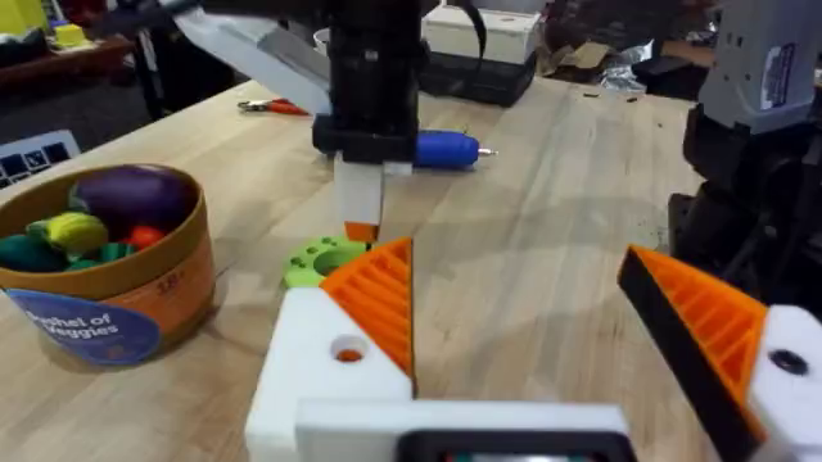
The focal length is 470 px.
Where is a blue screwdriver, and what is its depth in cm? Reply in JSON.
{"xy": [442, 149], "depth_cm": 57.2}
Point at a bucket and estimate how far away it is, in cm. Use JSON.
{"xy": [141, 308], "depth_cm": 30.8}
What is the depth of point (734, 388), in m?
0.142
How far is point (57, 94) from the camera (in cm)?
304.2
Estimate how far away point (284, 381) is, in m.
0.120
